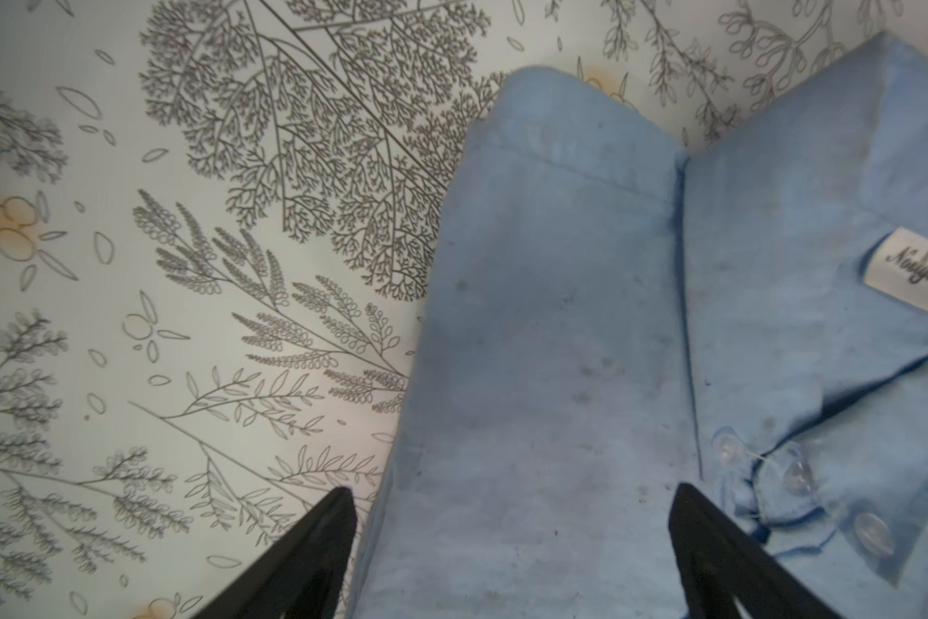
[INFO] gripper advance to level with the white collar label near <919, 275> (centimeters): 4.1
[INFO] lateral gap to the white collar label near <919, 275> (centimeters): 13.2 to the right
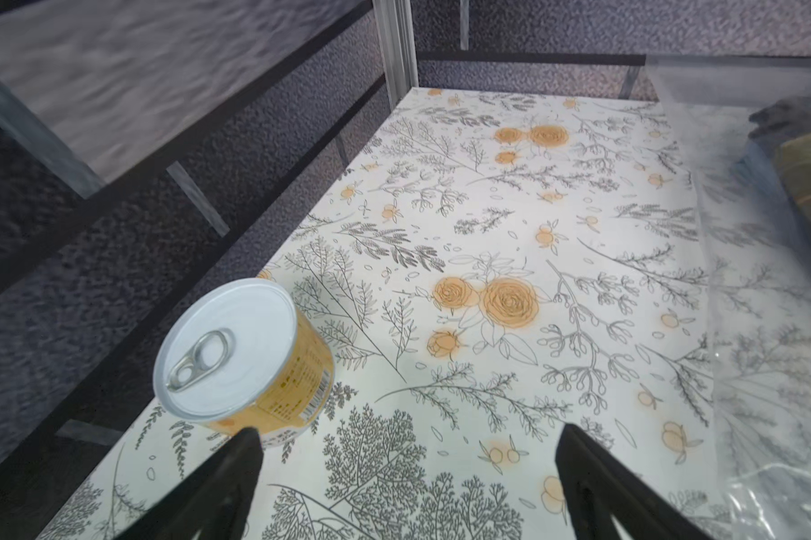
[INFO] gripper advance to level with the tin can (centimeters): 5.6
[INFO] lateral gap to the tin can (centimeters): 8.6 to the left
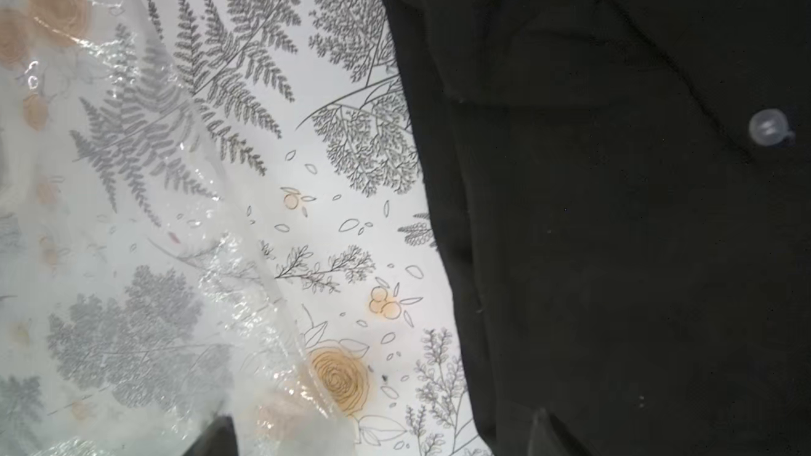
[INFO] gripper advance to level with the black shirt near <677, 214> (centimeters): 7.9
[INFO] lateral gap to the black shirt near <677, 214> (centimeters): 11.4 to the right
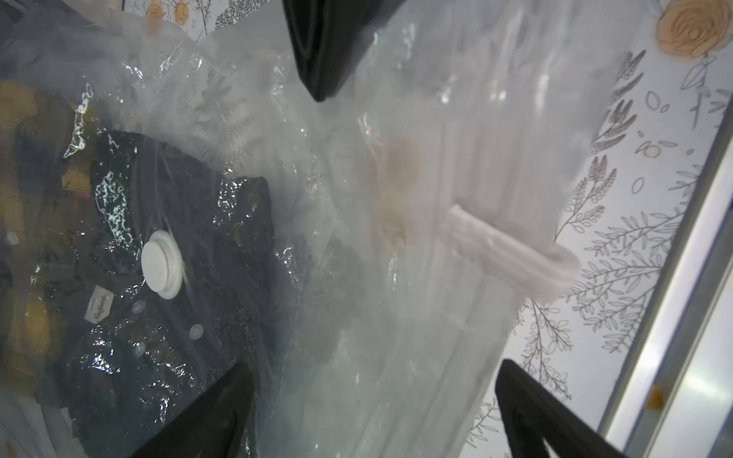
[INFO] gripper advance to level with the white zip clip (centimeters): 6.4
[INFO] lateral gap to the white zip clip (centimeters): 8.2 to the right
